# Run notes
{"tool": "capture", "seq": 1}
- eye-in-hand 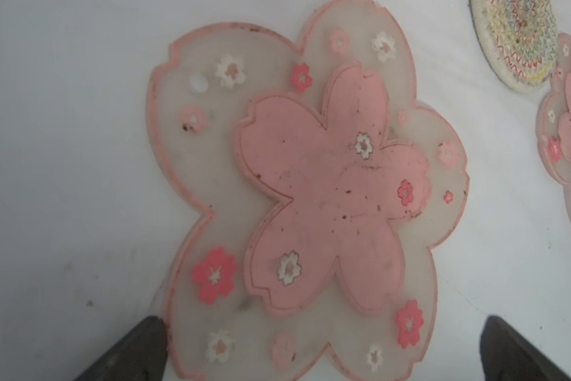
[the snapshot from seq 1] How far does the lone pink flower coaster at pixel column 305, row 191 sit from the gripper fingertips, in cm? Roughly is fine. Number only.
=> 5
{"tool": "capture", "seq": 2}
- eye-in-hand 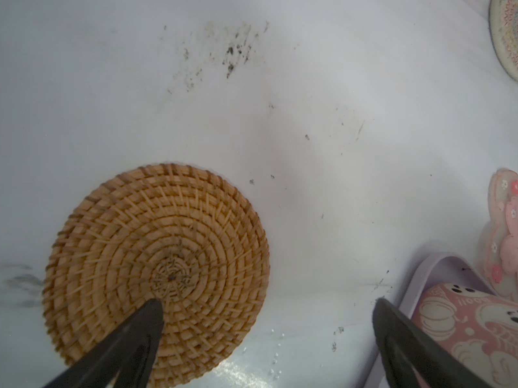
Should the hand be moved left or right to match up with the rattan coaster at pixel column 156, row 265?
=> left
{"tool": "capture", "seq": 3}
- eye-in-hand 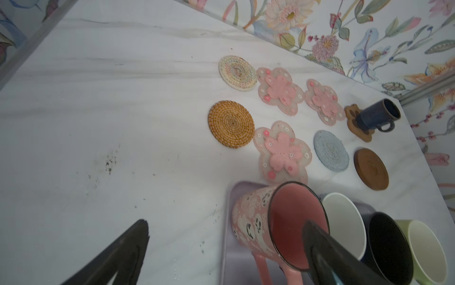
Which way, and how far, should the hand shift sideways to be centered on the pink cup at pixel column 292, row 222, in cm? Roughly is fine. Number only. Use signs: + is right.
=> 10
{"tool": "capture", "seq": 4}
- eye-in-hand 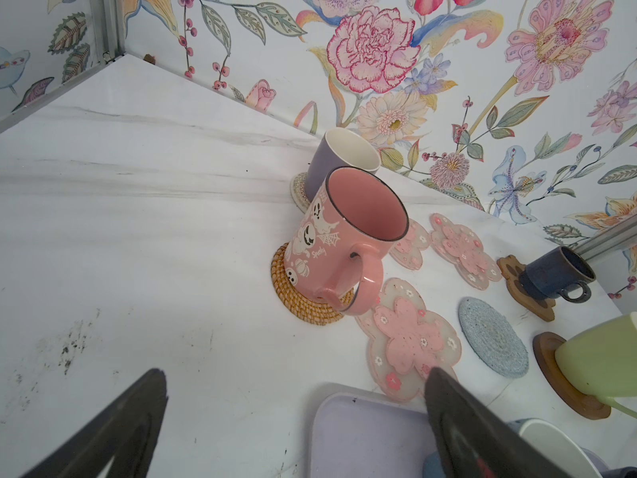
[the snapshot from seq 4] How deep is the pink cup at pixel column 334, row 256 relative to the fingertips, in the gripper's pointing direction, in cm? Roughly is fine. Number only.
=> 14
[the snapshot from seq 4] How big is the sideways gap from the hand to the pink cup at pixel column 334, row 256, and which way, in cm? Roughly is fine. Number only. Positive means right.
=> 4
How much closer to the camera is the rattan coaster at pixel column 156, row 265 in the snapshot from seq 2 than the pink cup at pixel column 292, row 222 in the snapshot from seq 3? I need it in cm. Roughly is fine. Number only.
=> 13
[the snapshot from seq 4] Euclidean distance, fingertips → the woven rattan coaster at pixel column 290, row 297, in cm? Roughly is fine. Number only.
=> 20
